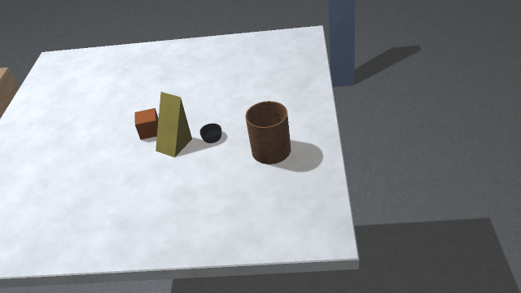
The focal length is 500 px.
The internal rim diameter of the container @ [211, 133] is 0.040 m.
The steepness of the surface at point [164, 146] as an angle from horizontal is 61 degrees.
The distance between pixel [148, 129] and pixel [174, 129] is 0.083 m.
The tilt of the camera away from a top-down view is 48 degrees.
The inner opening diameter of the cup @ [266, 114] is 0.074 m.
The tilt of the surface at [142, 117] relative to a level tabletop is 0 degrees.
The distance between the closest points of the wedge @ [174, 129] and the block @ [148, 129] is 0.020 m.
